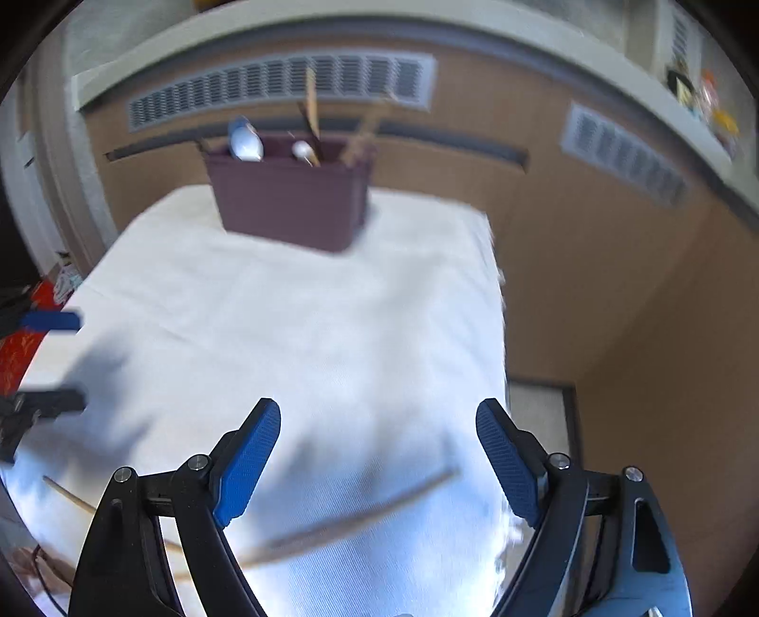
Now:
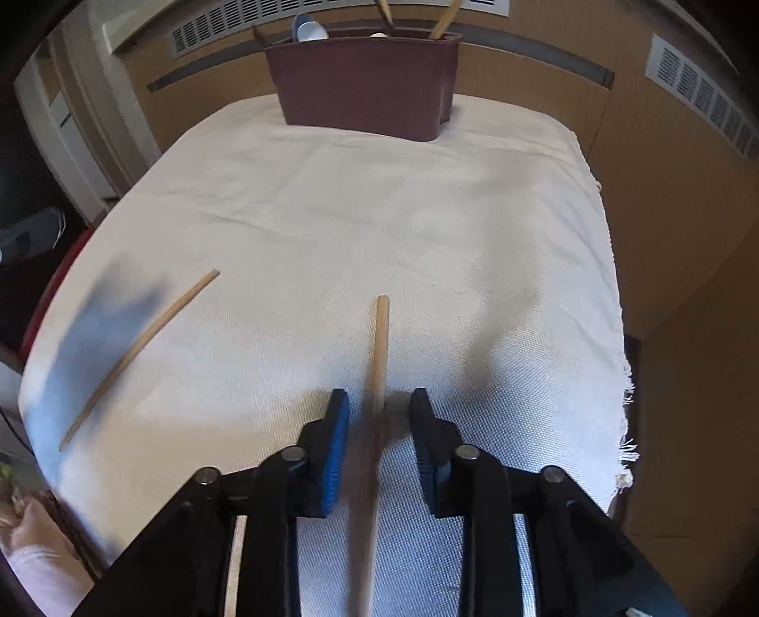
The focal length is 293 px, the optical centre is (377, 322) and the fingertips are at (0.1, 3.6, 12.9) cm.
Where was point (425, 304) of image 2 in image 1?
[329, 420]
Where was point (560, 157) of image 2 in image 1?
[463, 258]
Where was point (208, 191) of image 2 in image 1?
[159, 300]
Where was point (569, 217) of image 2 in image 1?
[458, 327]
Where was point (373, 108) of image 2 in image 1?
[296, 225]
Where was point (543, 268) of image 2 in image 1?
[427, 384]
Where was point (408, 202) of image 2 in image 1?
[322, 323]
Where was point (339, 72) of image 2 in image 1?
[268, 193]
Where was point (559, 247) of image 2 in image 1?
[444, 360]
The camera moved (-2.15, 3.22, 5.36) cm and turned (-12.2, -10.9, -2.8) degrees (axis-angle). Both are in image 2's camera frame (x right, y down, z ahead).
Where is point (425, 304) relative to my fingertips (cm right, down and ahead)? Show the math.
Same point in image 1: (329, 420)
Lens distortion: too large to triangulate
Estimated depth ≈ 14.7 cm
Right of the camera = (x - centre x) * depth / focal length = (425 - 377) * 14.7 / 293 = 2.4 cm
Down from the camera = (y - centre y) * depth / focal length = (304 - 322) * 14.7 / 293 = -0.9 cm
From the fingertips = (right, down, depth) - fingertips = (2.4, -0.9, 14.7) - (0.1, 3.6, 12.9) = (2.3, -4.5, 1.8) cm
Between the fingers? no
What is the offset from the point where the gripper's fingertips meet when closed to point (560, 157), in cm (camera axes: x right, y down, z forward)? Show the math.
Same point in image 1: (463, 258)
Lens distortion: too large to triangulate
Estimated depth ≈ 20.4 cm
Right of the camera ≈ 17.4 cm
Down from the camera ≈ -15.6 cm
From the fingertips = (right, down, depth) - fingertips = (17.4, -15.6, 20.4) - (0.1, 3.6, 12.9) = (17.3, -19.2, 7.5) cm
Between the fingers? no
